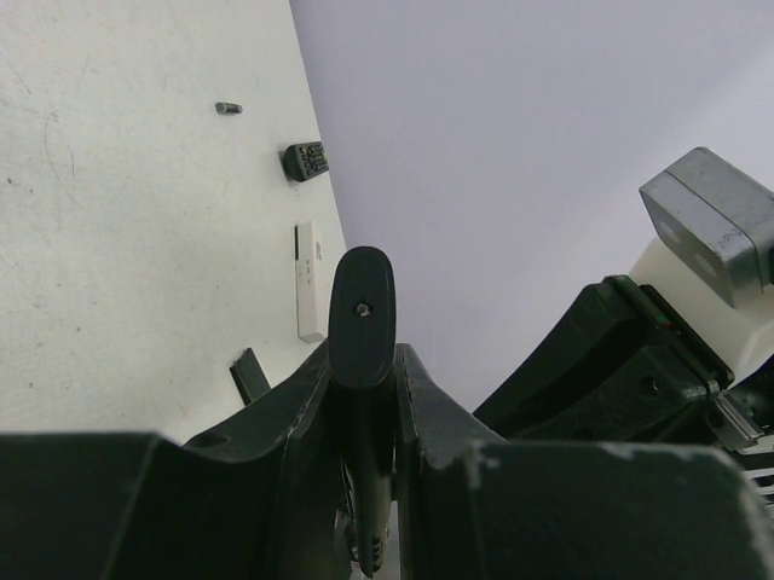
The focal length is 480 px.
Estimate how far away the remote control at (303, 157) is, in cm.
59.7
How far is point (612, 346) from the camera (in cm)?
18.6
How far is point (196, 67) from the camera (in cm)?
43.9
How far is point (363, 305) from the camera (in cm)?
10.4
